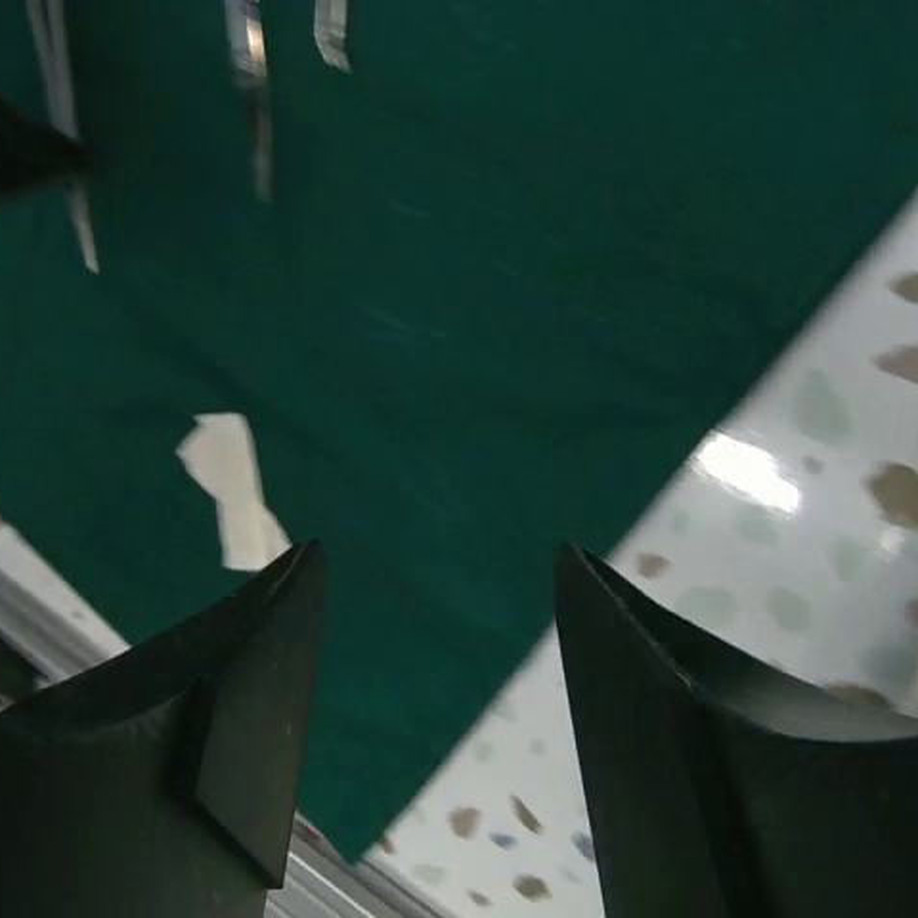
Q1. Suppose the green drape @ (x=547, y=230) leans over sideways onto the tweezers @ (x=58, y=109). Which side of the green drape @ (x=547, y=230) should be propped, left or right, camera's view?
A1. Left.

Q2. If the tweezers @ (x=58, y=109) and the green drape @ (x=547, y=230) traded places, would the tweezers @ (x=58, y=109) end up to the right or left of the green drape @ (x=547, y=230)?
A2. Right.

